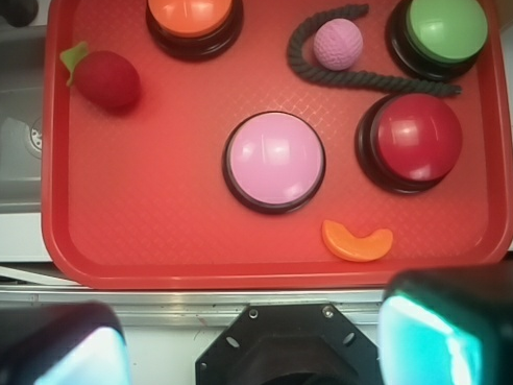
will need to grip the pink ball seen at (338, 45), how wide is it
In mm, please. 41
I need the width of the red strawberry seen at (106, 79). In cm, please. 4.2
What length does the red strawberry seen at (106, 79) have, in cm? 7.4
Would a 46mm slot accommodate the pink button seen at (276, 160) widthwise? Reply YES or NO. NO
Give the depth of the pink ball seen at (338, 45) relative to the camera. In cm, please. 26.9
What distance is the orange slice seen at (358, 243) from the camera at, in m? 0.291
